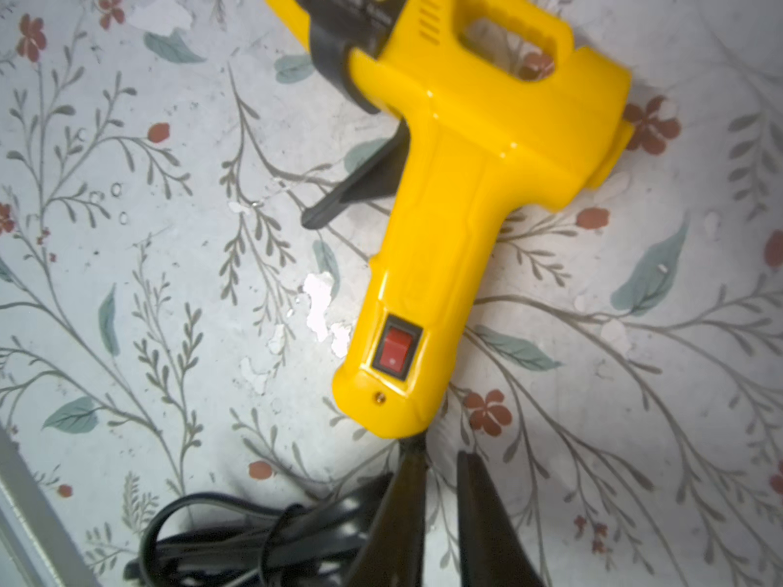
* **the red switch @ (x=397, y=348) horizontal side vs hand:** Left
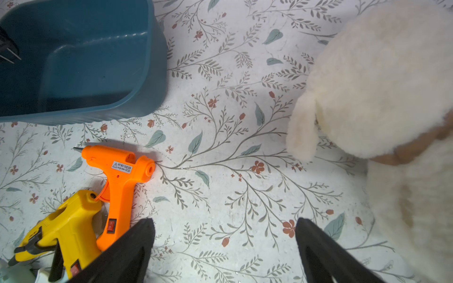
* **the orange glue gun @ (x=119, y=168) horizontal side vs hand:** Left
